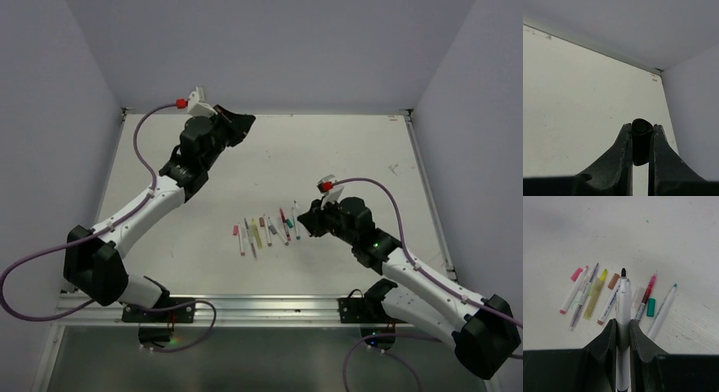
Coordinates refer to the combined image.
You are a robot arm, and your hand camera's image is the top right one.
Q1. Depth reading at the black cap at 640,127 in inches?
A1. 5.2 inches

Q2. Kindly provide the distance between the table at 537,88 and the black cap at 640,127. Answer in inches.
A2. 15.7 inches

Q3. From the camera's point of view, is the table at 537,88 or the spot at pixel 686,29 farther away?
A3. the spot at pixel 686,29

